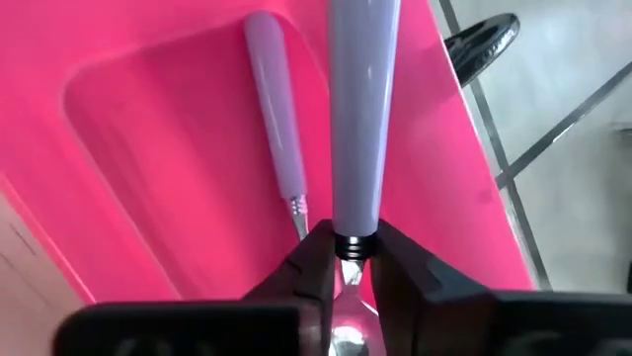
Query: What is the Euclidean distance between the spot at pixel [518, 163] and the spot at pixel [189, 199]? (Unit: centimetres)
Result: Measured point to point, the spot at pixel [518, 163] and the spot at pixel [189, 199] are 209.6 centimetres apart.
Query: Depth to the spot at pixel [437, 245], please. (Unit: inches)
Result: The distance between the lens and the spot at pixel [437, 245] is 6.6 inches.
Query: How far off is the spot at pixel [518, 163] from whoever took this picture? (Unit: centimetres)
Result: Seen from the camera, the spot at pixel [518, 163] lies at a depth of 185.2 centimetres.
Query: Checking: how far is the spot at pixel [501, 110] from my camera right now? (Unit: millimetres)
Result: From the viewpoint of this photo, the spot at pixel [501, 110] is 1770 millimetres away.
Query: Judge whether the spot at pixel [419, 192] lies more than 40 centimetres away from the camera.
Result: No
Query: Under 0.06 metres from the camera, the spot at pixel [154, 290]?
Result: No
